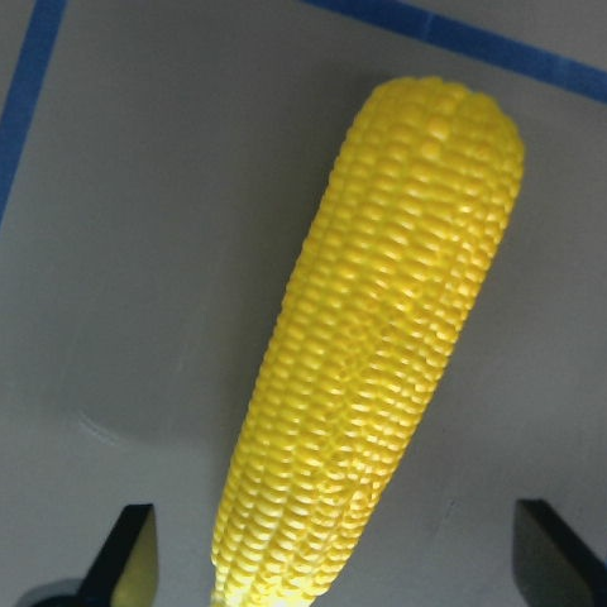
end effector tip to the corn located at 411,220 distance (inches):
3.3
